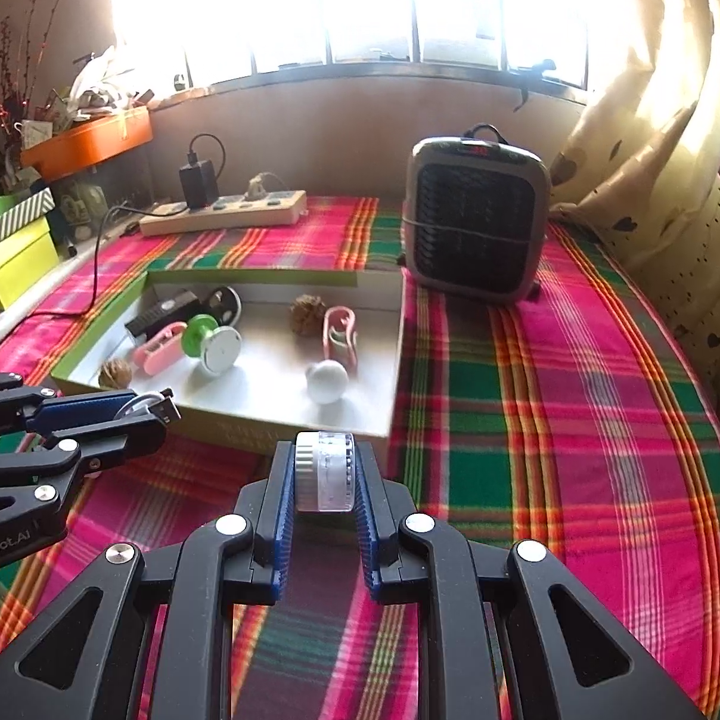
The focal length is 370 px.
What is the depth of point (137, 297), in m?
0.308
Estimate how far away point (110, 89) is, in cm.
41.7
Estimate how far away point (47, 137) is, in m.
0.423
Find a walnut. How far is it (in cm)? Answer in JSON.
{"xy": [307, 312], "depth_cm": 25.8}
